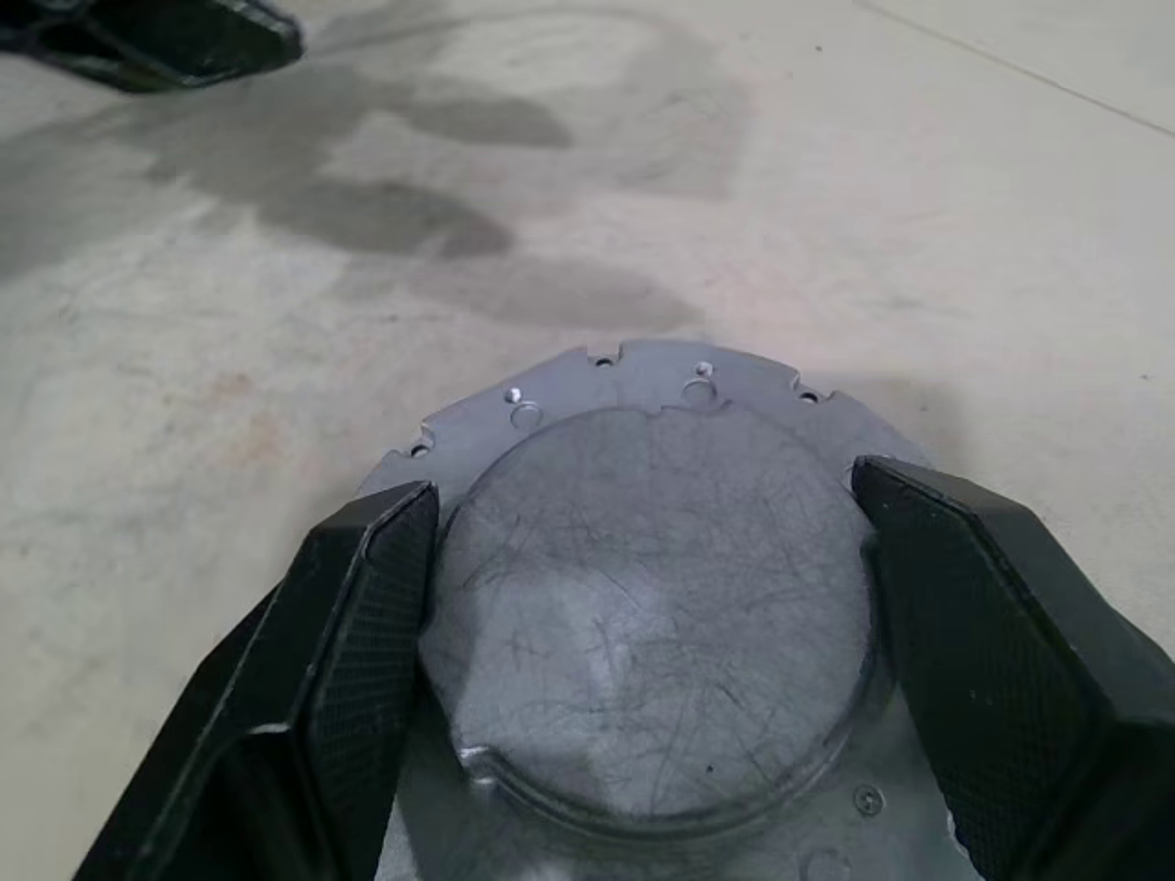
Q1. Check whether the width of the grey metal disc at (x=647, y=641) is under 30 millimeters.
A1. Nope

